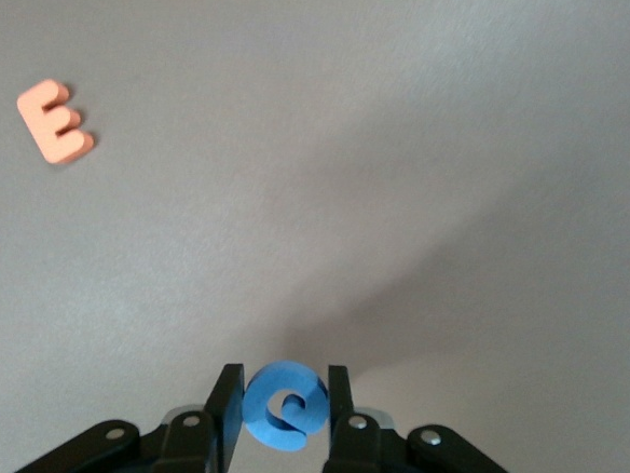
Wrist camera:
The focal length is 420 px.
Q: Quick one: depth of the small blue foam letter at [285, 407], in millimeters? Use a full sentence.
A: The camera sees the small blue foam letter at [285, 407] at a depth of 153 mm.
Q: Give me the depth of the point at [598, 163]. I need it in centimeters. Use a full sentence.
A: The z-distance from the camera to the point at [598, 163] is 18 cm.
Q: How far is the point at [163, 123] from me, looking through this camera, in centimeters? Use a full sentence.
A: The point at [163, 123] has a depth from the camera of 18 cm.
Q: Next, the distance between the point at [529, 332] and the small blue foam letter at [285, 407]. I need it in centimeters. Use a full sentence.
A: The estimated distance from the small blue foam letter at [285, 407] to the point at [529, 332] is 11 cm.
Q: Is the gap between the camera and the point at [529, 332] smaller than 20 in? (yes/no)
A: Yes.
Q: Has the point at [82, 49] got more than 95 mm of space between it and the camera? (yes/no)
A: Yes.
